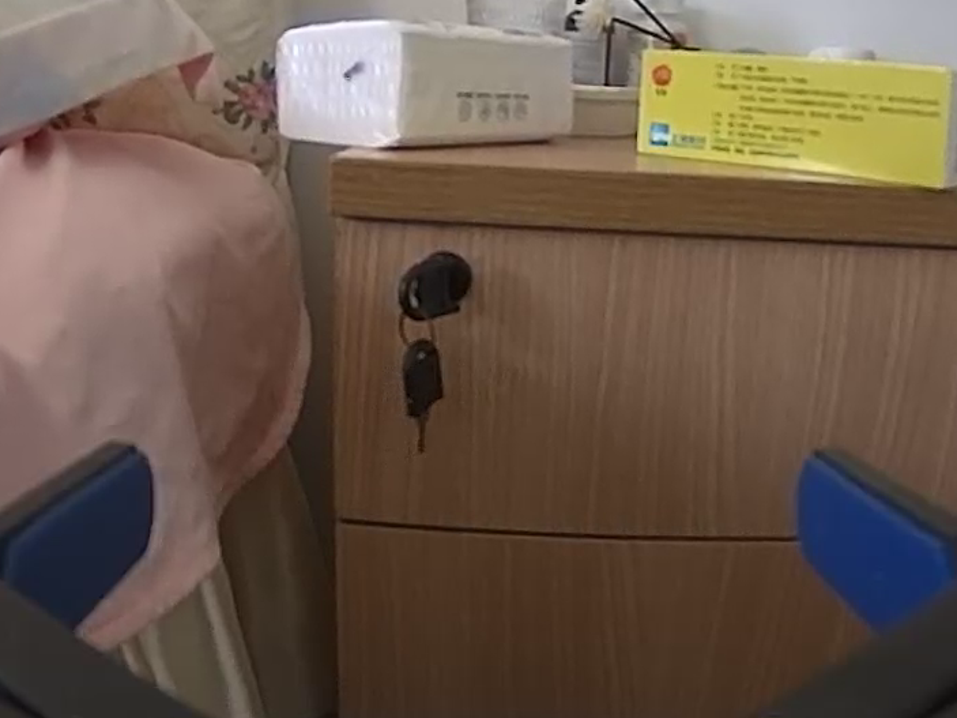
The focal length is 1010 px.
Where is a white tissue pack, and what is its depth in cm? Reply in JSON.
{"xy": [424, 85], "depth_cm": 45.6}
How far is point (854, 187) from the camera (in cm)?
40.6
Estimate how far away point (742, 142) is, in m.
0.459
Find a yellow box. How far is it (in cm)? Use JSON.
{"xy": [802, 121], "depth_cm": 43.8}
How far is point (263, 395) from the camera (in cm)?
55.2
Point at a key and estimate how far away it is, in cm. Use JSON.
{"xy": [424, 371], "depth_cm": 40.8}
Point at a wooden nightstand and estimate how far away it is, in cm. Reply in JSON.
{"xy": [741, 378], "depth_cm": 43.0}
